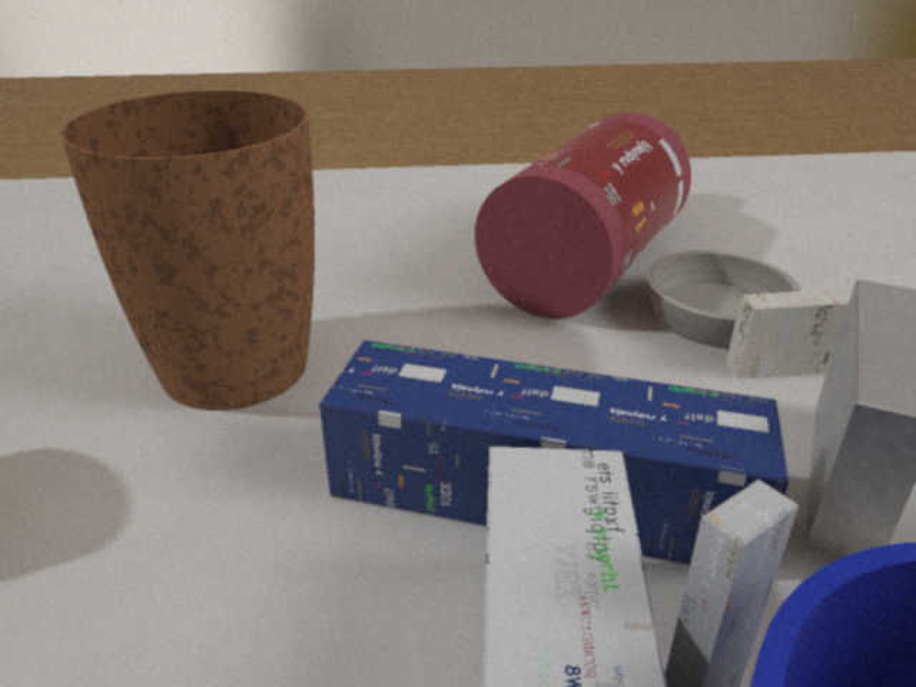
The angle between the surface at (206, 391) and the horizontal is 78 deg.
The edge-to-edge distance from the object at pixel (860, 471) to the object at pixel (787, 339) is 23 millimetres.
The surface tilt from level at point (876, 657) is 87 deg.
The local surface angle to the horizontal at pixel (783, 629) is 0 deg.
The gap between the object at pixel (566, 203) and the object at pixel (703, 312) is 8 millimetres.
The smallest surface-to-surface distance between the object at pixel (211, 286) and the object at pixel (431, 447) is 37 millimetres.
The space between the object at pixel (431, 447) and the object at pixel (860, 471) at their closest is 15 millimetres.
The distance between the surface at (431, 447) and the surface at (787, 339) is 166 millimetres.
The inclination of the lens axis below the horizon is 32 deg.
